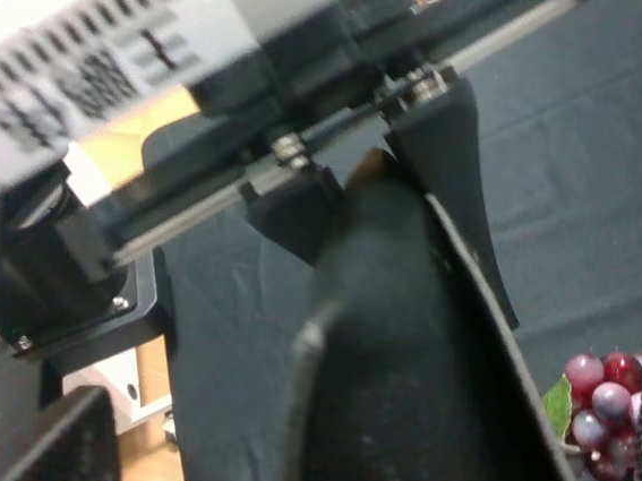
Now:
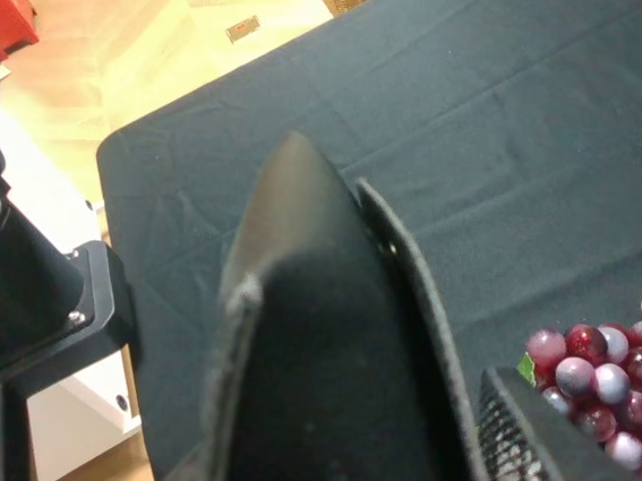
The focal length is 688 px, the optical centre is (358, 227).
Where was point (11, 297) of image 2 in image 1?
[62, 277]
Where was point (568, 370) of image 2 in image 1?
[605, 395]
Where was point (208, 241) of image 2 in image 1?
[248, 241]
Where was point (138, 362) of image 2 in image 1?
[173, 350]
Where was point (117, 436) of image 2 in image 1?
[126, 424]
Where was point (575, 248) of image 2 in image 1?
[612, 278]
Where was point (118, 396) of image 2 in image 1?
[129, 385]
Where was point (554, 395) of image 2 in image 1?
[588, 418]
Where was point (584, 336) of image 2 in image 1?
[622, 364]
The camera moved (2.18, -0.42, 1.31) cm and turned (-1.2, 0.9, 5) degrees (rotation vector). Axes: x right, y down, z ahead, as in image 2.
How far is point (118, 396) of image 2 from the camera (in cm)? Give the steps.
Match in image 1: (129, 385)
Lens distortion: small
Corrected for the turn = (129, 385) rotated by (1.2, -0.9, -5) degrees = (132, 390)
Shift in x = 132 − 118 = 14 px
Pixels from centre = 132 − 358 = -226 px
Depth = (focal length × move right − pixels from centre × move ahead) ÷ shift = (688 × 2.18 − (-226) × 1.31) ÷ 14 = (1499.84 − (-296.06)) ÷ 14 = 1795.9 ÷ 14 = 128.3 cm
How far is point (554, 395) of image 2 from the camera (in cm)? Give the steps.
Match in image 1: (588, 418)
Lens distortion: small
Corrected for the turn = (588, 418) rotated by (1.2, -0.9, -5) degrees = (590, 382)
Shift in x = 590 − 554 = 36 px
Pixels from centre = 590 − 358 = 232 px
Depth = (focal length × move right − pixels from centre × move ahead) ÷ shift = (688 × 2.18 − 232 × 1.31) ÷ 36 = (1499.84 − 303.92) ÷ 36 = 1195.92 ÷ 36 = 33.2 cm
